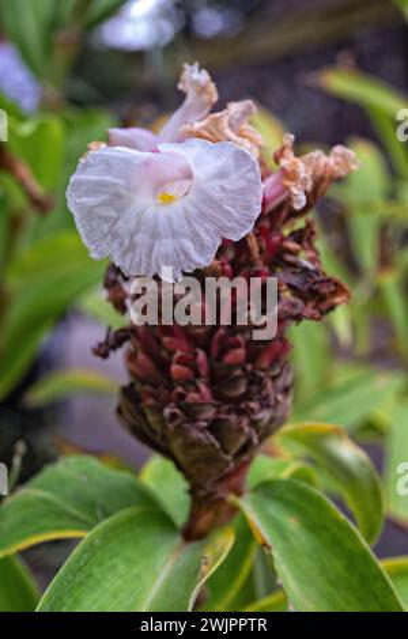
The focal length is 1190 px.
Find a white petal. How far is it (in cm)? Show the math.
Pixel: (136, 212)
Edge pixels: (79, 163), (199, 267)
Size in the image = sqrt((199 - 79)^2 + (267 - 163)^2) = 159 px
Physical size ≈ 4.7 cm
Distance from the camera = focal length * physical size / size in the image = 1190 * 4.7 / 159 = 35.2 cm
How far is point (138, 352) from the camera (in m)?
0.410
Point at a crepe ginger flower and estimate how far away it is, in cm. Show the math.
Pixel: (165, 193)
Edge pixels: (86, 242), (238, 147)
Size in the image = sqrt((238 - 86)^2 + (242 - 147)^2) = 179 px
Physical size ≈ 5.3 cm
Distance from the camera = focal length * physical size / size in the image = 1190 * 5.3 / 179 = 35.2 cm
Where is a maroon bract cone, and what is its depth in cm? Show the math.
Pixel: (226, 363)
Edge pixels: (185, 534), (321, 154)
Size in the image = sqrt((321 - 185)^2 + (534 - 154)^2) = 404 px
Physical size ≈ 13.7 cm
Distance from the camera = focal length * physical size / size in the image = 1190 * 13.7 / 404 = 40.4 cm
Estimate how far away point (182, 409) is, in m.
0.403
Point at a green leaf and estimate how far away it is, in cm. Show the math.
Pixel: (135, 567)
Edge pixels: (46, 590), (230, 545)
Size in the image = sqrt((230 - 46)^2 + (590 - 545)^2) = 189 px
Physical size ≈ 6.6 cm
Distance from the camera = focal length * physical size / size in the image = 1190 * 6.6 / 189 = 41.6 cm
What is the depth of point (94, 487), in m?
0.468
